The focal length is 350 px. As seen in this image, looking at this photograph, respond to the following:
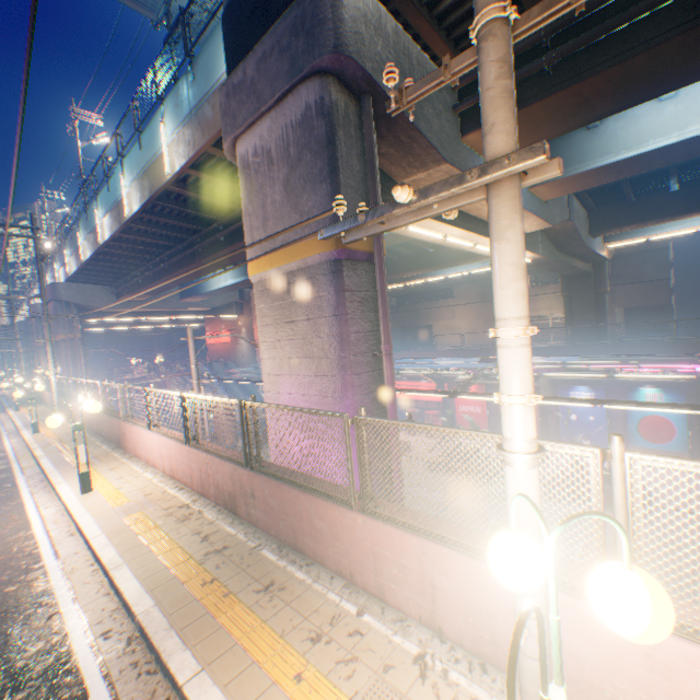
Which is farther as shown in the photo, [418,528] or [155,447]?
[155,447]

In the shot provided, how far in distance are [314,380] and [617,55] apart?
848cm

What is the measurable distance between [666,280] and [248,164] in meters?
42.7

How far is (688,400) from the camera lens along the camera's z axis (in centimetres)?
1906

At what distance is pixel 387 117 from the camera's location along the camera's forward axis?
710 cm

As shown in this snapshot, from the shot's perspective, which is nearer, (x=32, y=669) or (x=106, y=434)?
(x=32, y=669)

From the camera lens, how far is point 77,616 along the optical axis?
4.67 metres

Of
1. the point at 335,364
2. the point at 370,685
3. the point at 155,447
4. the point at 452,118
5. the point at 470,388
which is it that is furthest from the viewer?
the point at 470,388

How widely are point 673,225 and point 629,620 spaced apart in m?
29.8

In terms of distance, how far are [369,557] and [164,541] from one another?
3.80 meters

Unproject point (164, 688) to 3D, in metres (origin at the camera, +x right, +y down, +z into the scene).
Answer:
(-1.88, 3.44, 3.56)

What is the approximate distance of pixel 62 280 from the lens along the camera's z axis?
28875 millimetres

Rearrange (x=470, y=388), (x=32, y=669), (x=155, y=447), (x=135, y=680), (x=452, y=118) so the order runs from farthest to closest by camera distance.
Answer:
(x=470, y=388), (x=155, y=447), (x=452, y=118), (x=32, y=669), (x=135, y=680)

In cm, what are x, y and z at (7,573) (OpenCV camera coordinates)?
(-564, 368, 575)

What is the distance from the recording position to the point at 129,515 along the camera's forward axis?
6941 millimetres

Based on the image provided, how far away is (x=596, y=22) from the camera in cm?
677

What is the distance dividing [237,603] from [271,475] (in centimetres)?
165

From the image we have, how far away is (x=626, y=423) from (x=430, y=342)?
35.0m

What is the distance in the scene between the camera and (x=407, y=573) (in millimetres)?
3850

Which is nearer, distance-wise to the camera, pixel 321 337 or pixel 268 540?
pixel 268 540

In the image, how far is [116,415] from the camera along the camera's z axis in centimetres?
1177

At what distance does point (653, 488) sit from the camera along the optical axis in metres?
17.8

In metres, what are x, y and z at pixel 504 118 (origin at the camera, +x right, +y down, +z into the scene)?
(0.93, -1.40, 2.11)
